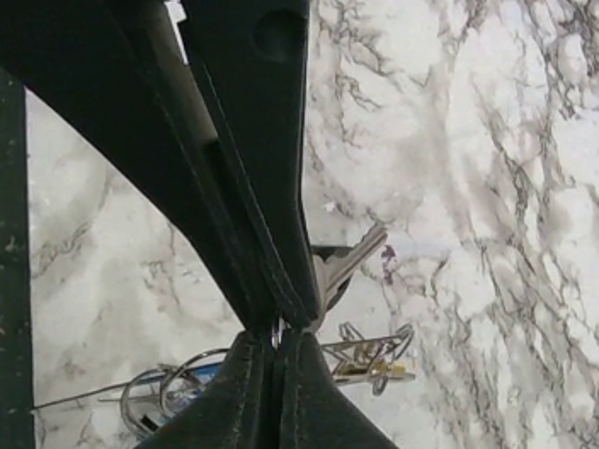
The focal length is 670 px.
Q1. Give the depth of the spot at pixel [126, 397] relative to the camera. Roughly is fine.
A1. Around 36 cm

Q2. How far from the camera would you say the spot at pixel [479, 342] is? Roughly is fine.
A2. Around 40 cm

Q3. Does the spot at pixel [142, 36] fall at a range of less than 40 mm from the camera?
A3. No

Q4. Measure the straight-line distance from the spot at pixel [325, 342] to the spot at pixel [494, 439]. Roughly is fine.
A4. Around 12 cm

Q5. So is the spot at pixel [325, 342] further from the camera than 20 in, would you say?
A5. No

